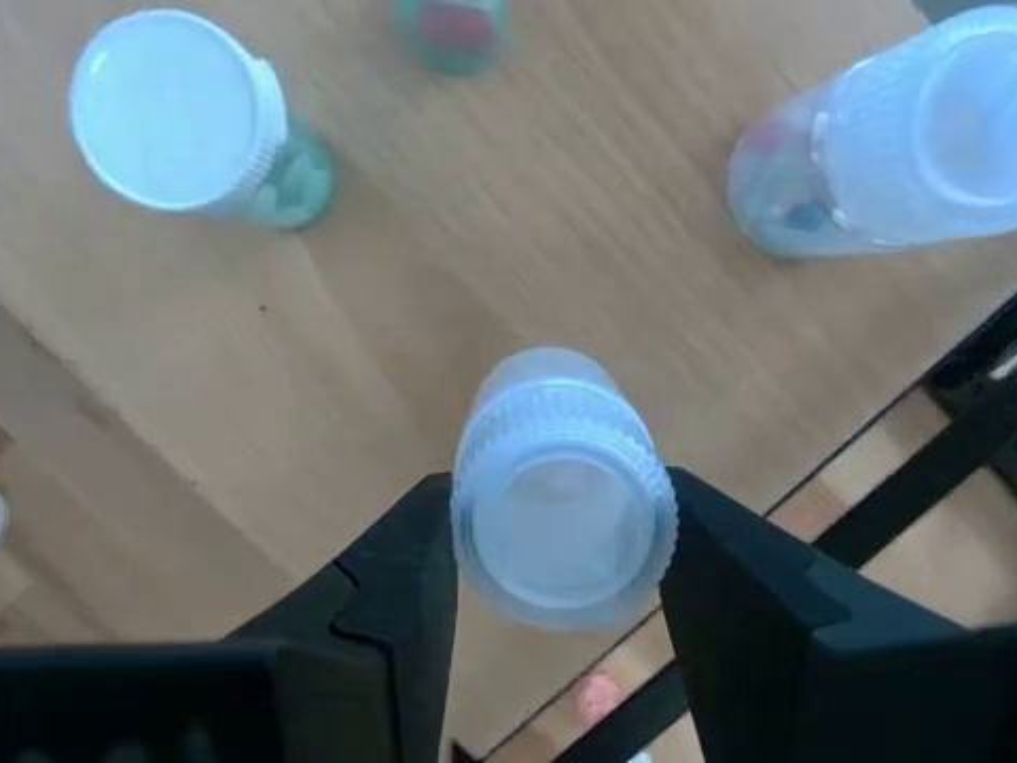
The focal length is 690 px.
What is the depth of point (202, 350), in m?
0.156
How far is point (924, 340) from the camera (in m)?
0.162
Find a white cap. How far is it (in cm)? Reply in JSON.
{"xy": [179, 126], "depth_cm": 9.1}
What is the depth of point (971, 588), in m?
0.326
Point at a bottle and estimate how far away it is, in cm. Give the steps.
Position in the image: (937, 145)
Edges: (873, 56), (964, 238)
Size in pixels = sqrt((964 - 873)^2 + (238 - 56)^2) = 203 px
Actual size ≈ 3.1 cm
Distance = focal length * actual size / size in pixels = 690 * 3.1 / 203 = 10.5 cm
